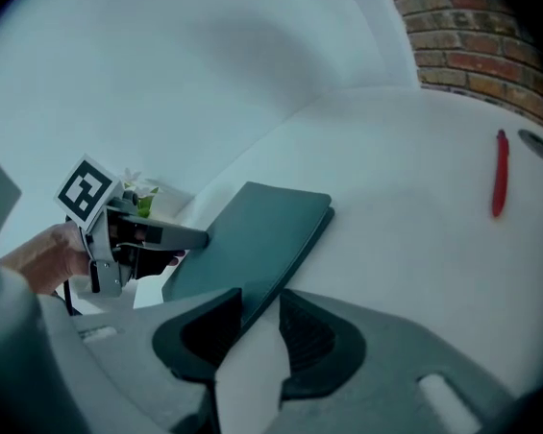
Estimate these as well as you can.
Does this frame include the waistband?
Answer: no
